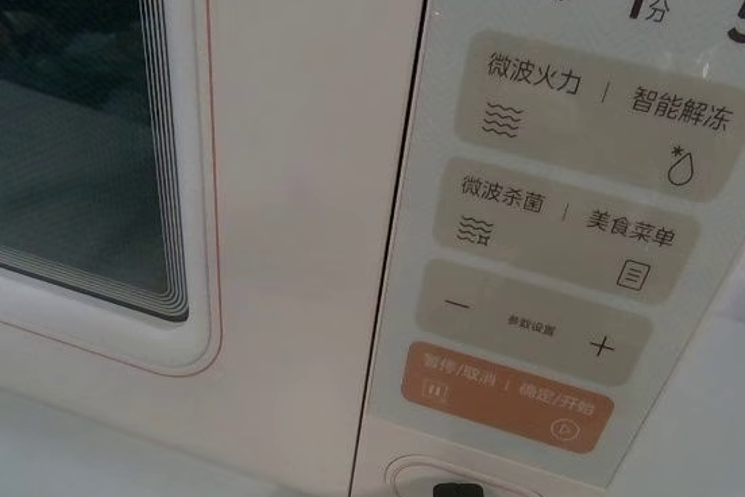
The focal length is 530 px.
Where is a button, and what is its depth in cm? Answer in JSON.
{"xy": [475, 307], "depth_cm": 13.8}
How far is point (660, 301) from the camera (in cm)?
12.6
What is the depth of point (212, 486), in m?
0.208
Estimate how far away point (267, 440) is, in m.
0.189
